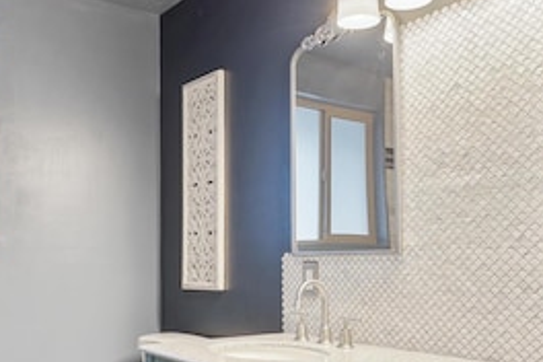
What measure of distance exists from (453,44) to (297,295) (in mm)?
972

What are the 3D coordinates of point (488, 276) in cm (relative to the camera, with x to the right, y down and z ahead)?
(56, 26, 167)

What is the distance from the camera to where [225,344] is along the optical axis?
6.78 ft

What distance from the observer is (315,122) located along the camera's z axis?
2263mm

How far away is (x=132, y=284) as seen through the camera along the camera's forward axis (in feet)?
9.86

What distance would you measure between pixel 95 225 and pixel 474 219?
5.95 feet

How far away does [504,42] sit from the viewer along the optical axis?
1.72m

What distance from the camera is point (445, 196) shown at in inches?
71.6

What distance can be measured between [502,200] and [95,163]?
1923 mm

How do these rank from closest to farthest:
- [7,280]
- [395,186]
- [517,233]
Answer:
[517,233] < [395,186] < [7,280]

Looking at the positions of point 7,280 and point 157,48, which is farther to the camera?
point 157,48

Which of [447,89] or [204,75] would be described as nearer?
[447,89]

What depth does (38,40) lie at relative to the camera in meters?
2.89

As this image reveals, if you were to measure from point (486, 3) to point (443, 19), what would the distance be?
0.14 metres

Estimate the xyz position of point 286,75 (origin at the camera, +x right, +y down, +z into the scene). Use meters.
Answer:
(0.05, -0.37, 2.42)

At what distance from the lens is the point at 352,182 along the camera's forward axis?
6.89 ft

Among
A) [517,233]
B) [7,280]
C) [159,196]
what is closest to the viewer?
[517,233]

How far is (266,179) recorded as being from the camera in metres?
2.48

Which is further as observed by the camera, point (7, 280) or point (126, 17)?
point (126, 17)

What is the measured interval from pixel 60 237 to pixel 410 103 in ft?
5.50

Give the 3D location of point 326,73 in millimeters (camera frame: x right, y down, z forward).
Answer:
(180, -353, 2246)

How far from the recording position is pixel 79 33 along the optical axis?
3.01 m

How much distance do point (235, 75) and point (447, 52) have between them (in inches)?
41.4
